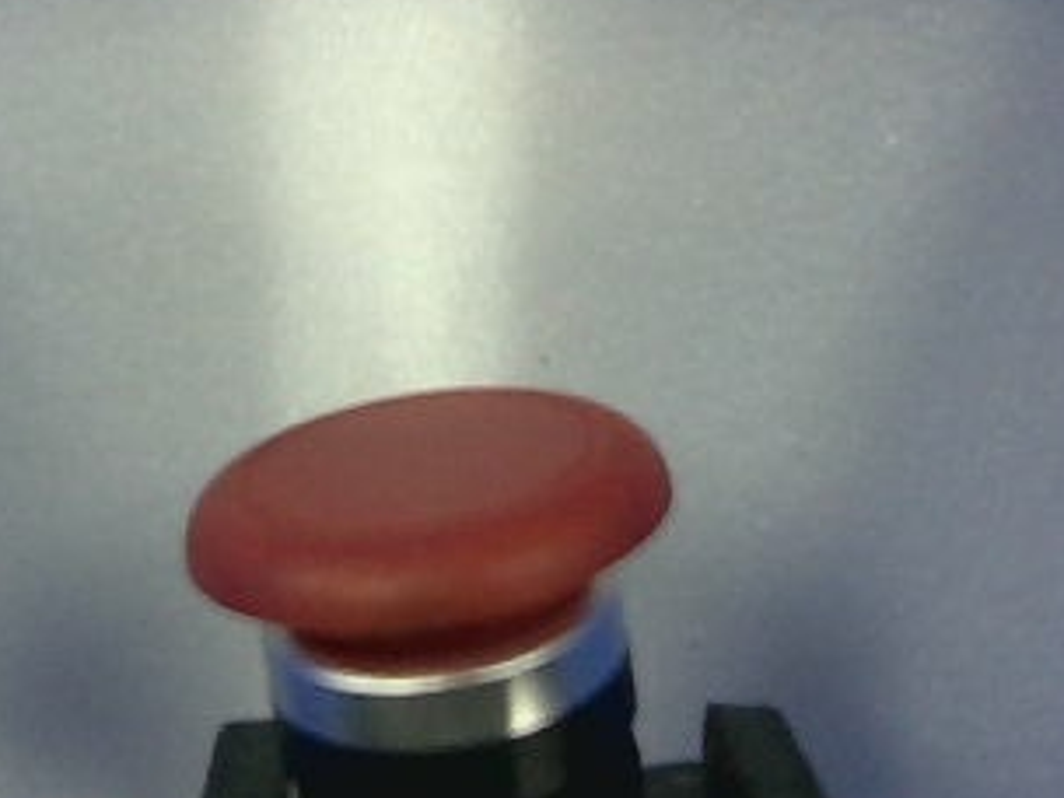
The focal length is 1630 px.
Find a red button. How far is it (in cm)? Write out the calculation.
Position in the image: (435, 526)
Opposite edges: (189, 552), (666, 507)
Span in pixels = √((666 - 189)² + (552 - 507)²) = 479 px
True span ≈ 4.1 cm
Depth = focal length × true span / span in pixels = 1630 × 4.1 / 479 = 14.0 cm
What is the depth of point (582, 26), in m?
0.163
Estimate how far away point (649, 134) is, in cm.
16.6
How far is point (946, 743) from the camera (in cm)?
18.4
